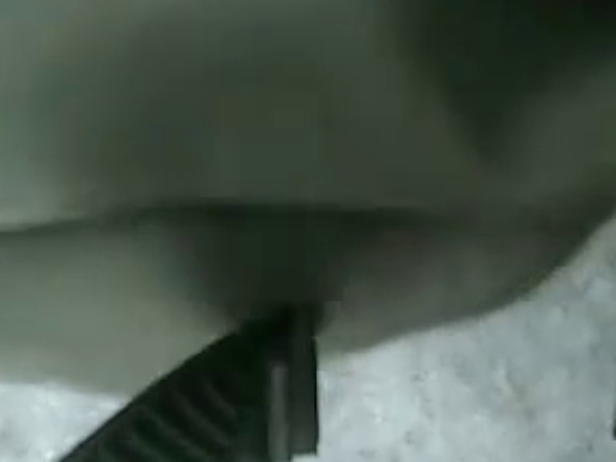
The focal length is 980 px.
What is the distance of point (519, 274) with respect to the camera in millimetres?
150

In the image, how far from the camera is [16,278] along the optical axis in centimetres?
14.8

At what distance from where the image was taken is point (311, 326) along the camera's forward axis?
0.431 feet

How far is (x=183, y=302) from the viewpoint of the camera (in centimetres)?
14.6

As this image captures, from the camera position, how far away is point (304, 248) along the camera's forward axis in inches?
5.62

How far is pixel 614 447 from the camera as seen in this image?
6.40 inches

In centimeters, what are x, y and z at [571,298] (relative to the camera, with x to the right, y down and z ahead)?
(4.2, 1.1, 15.5)

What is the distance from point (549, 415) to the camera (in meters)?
0.16

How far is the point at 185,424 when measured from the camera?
10.9cm

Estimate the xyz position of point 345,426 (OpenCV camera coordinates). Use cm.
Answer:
(0.6, 3.3, 16.6)

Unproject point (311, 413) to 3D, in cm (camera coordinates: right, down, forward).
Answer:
(0.0, 2.3, 12.6)

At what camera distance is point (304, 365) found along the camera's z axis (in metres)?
0.12

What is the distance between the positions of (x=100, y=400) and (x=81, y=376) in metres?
0.02
